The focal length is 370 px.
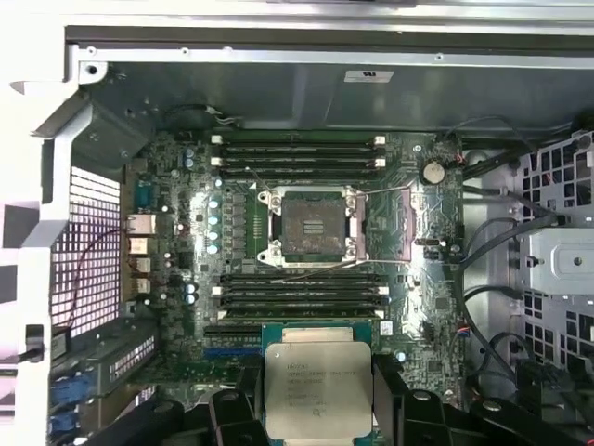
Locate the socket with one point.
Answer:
(311, 228)

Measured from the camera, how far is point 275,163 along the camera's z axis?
0.346 m

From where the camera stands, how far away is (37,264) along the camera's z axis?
0.189 m

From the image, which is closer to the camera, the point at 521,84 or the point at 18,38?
the point at 18,38

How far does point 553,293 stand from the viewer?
26.7 centimetres

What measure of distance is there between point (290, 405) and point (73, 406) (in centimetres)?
16.3

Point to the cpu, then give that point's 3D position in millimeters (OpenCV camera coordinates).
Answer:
(316, 388), at (7, 63, 142)

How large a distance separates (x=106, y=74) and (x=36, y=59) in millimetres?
35

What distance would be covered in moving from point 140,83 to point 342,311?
0.249 meters

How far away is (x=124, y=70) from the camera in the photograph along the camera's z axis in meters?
0.225

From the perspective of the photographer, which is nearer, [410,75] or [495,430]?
[495,430]

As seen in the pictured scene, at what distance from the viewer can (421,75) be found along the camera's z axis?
0.772 feet

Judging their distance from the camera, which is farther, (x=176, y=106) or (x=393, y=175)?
(x=393, y=175)

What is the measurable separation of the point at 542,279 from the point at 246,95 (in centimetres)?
25.8

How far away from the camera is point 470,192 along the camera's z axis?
1.207 feet

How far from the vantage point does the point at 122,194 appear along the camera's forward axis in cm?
30.9

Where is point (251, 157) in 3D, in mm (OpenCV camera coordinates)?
(-42, -66, 346)

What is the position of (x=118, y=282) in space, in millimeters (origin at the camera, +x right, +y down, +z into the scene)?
(-148, 45, 302)

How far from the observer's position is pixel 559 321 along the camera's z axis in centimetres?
31.0
